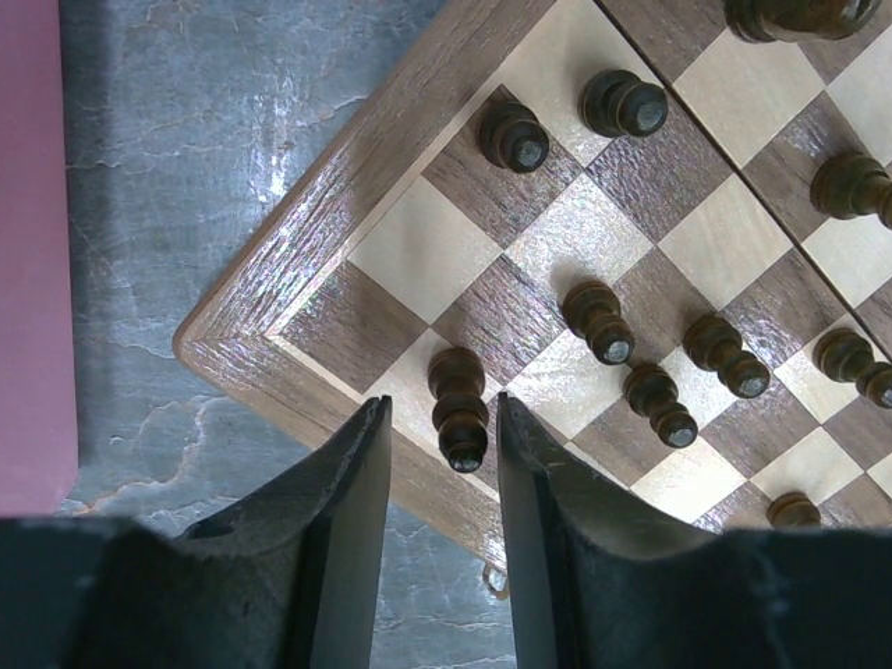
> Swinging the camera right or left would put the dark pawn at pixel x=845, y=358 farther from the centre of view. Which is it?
Left.
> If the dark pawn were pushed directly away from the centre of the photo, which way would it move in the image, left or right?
Right.
